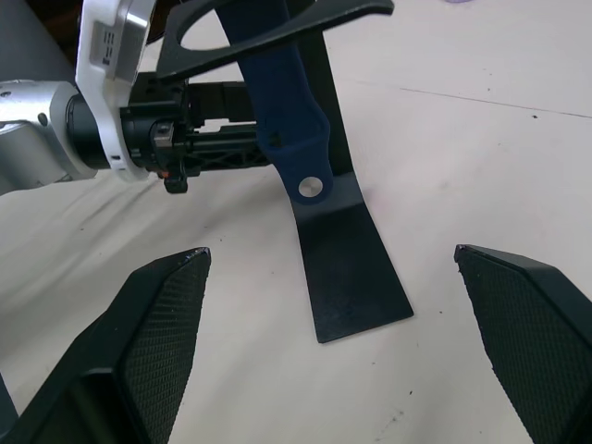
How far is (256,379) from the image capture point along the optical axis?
0.629ft

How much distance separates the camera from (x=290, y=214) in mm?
267

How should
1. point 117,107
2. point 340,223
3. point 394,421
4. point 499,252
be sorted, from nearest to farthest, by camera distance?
point 499,252 → point 394,421 → point 117,107 → point 340,223

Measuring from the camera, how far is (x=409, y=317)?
0.193 meters

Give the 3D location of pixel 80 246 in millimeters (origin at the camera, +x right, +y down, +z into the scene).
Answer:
(-188, 21, 309)

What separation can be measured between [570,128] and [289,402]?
0.872 feet

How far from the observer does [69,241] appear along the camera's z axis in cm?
31.8

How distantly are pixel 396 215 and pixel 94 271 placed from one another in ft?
0.770

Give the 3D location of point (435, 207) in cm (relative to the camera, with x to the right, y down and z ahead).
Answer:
(9.1, -0.9, 23.8)

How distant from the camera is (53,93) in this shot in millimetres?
201

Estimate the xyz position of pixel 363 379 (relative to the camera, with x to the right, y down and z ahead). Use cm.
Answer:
(3.3, 7.8, 17.8)

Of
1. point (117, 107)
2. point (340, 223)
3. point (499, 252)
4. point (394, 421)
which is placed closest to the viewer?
point (499, 252)

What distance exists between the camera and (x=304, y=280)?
8.94 inches

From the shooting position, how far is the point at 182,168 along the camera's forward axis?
0.728 ft

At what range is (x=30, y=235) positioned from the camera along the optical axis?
34.0 cm

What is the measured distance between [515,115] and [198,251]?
284 millimetres

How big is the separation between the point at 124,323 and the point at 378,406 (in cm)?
14.2

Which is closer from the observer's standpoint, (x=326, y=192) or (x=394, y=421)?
(x=394, y=421)

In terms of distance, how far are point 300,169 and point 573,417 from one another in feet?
0.534

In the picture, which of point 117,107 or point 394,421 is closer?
point 394,421

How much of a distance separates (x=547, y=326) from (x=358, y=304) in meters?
0.144

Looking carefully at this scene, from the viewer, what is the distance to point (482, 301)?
3.57 inches

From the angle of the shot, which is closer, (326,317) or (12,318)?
(326,317)
